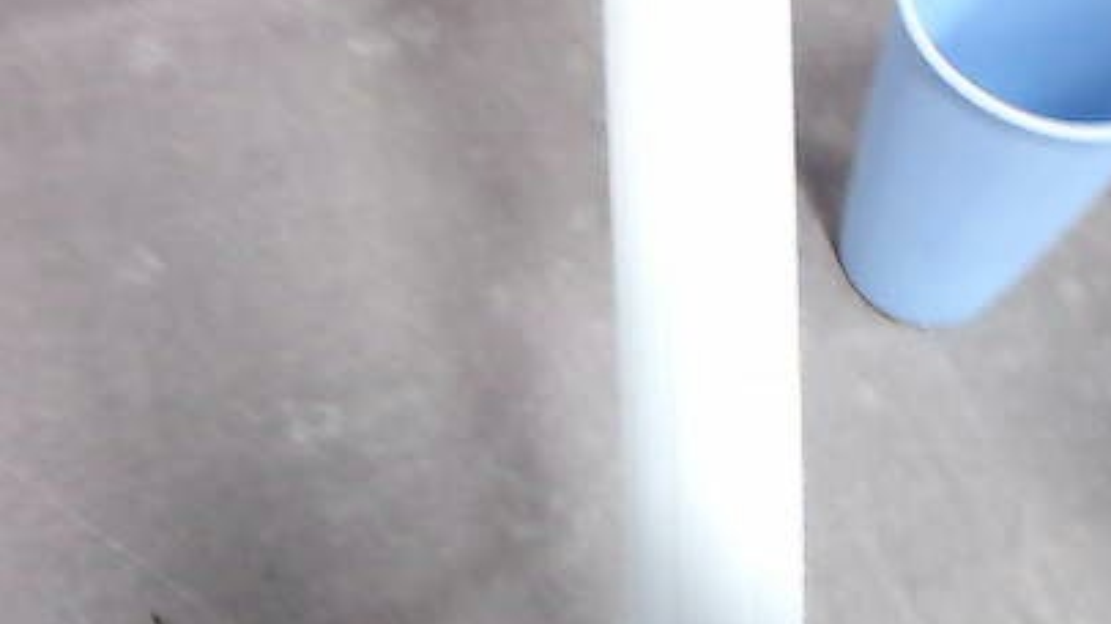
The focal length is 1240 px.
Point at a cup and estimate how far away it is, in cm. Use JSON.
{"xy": [1046, 47], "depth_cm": 37.1}
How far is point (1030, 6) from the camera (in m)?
0.364
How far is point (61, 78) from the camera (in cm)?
38.9
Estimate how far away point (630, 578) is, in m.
0.123
